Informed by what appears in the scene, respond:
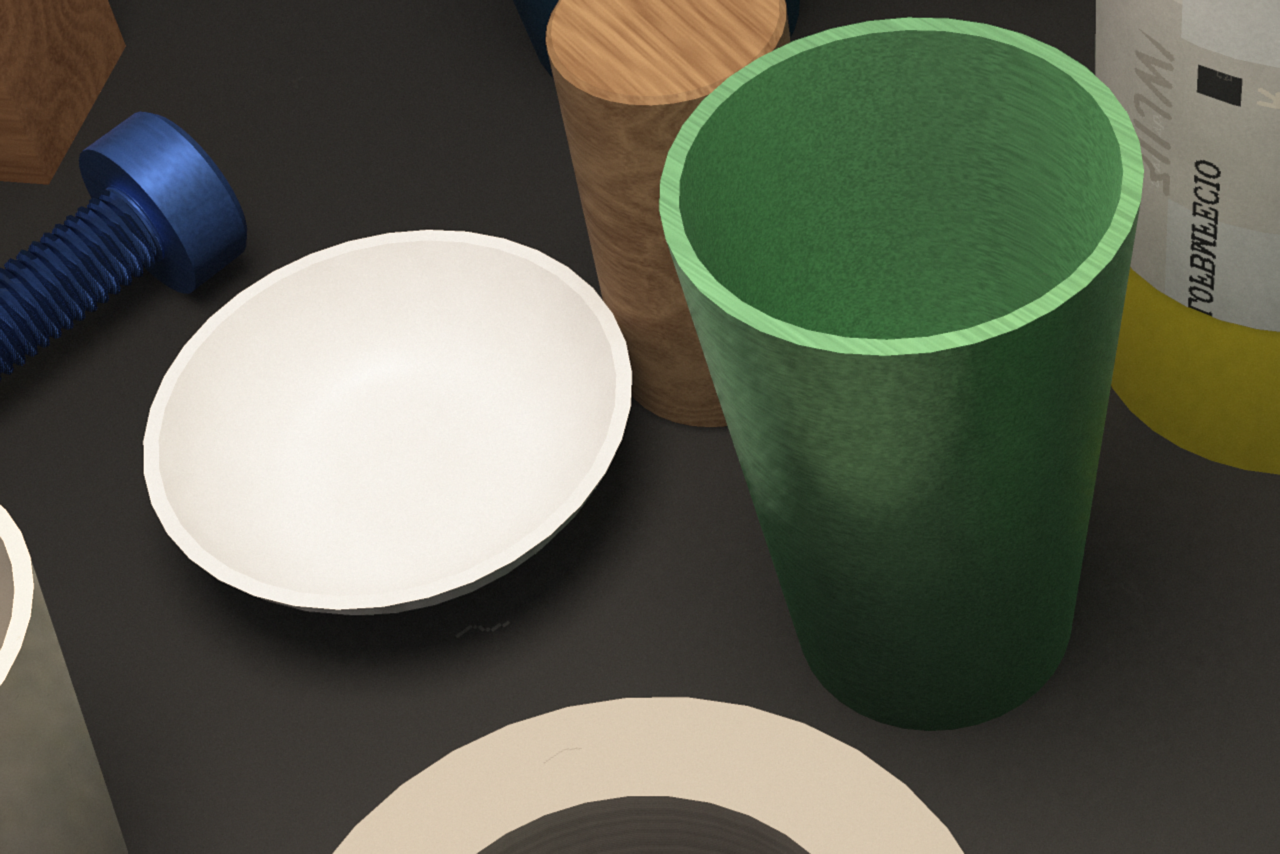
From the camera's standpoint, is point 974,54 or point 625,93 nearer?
point 974,54

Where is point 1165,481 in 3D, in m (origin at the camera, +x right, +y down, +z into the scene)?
(0.101, 0.010, 0.457)

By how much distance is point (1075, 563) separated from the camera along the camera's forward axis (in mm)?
410

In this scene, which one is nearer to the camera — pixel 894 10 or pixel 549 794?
pixel 549 794

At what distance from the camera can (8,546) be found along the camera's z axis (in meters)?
0.38

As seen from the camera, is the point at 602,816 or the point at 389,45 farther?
the point at 389,45

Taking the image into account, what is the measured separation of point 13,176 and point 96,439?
0.09 metres

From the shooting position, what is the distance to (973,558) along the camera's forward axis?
0.38 metres

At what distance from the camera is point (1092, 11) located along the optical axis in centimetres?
54.7

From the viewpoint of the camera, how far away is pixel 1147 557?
44.7cm

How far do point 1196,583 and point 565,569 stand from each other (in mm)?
119

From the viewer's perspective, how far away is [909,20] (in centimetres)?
38.2

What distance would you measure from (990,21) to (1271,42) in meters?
0.18

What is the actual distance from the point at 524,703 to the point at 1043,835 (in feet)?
0.32

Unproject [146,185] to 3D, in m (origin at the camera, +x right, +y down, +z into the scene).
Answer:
(-0.103, -0.051, 0.501)

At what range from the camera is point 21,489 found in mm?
498

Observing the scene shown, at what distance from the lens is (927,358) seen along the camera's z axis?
0.34m
